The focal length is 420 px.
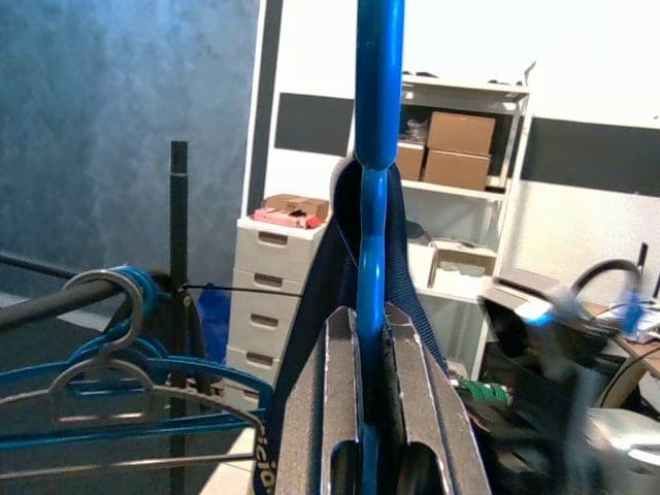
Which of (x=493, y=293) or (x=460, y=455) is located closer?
(x=460, y=455)

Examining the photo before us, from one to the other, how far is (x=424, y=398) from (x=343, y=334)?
0.02 metres

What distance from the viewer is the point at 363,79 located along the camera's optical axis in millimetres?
81

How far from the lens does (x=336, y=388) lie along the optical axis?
0.229ft

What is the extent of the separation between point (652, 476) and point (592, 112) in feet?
4.69

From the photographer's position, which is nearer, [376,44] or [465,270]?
[376,44]

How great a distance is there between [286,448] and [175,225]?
466mm

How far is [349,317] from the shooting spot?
92 millimetres

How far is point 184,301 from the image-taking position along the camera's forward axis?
48.2 centimetres

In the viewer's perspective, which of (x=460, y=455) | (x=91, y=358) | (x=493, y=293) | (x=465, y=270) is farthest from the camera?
(x=465, y=270)

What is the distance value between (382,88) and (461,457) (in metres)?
0.07

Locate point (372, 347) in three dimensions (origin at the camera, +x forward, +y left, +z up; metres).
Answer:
(0.085, -0.008, -0.021)

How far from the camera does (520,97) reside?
1266 millimetres

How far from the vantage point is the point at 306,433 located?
6.3cm

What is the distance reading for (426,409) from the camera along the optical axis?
6.6 centimetres

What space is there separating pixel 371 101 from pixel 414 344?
0.161ft

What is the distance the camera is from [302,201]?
1432 millimetres

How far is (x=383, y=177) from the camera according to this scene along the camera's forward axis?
0.09 metres

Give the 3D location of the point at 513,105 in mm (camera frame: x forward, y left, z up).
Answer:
(1332, -589, 460)

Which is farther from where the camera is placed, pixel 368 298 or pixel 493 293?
pixel 493 293

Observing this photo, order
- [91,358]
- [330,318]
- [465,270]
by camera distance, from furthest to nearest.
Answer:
[465,270]
[91,358]
[330,318]

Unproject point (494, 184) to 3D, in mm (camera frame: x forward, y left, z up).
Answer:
(1368, -541, 209)

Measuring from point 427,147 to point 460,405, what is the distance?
1.33 meters
